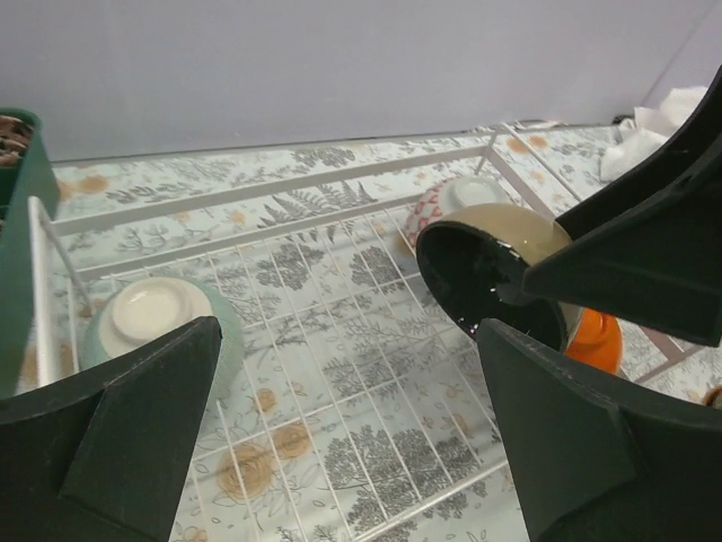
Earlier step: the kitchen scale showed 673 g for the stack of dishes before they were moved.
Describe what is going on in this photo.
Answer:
A gripper with dark fingers is holding a bowl with a dark inside over a white wire rack. Other dishes sit upside down on the rack, which stands on a surface with a leaf and flower pattern. A plain, pale grey surface rises behind it.
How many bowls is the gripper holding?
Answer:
Just one.
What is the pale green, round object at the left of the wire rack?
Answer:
It is an upside-down bowl.
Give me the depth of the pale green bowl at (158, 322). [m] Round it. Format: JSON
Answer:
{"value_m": 0.28}
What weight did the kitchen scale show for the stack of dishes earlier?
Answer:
The scale showed 673 g.
